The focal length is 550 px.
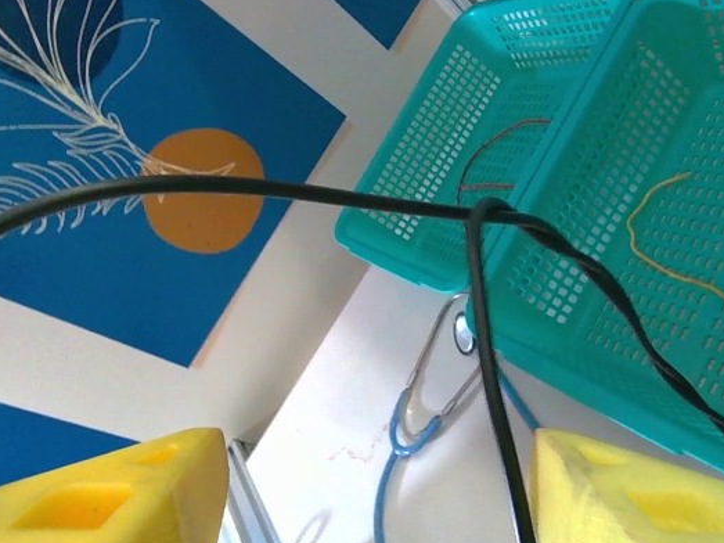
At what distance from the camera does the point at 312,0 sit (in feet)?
2.228

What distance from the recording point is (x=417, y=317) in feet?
2.150

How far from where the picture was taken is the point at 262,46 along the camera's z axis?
670 millimetres

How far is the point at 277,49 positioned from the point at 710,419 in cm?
60.1

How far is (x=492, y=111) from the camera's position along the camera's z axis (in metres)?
0.711

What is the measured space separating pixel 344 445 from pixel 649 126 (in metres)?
0.471

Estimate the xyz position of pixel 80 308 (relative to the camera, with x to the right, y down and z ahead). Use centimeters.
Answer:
(-34.6, 4.5, 67.3)

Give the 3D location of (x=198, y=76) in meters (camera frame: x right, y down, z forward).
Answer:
(-0.196, -0.234, 0.649)

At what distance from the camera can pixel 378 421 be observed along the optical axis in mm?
626

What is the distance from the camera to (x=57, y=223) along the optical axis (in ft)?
2.073

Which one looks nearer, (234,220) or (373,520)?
(373,520)

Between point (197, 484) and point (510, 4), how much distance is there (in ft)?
2.181

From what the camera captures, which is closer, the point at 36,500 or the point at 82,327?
the point at 36,500

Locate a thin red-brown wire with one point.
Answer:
(490, 186)

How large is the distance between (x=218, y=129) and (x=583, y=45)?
1.449 ft

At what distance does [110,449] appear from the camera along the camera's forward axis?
2.460 ft

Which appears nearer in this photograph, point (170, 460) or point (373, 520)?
point (170, 460)

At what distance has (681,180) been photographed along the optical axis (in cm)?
47.1
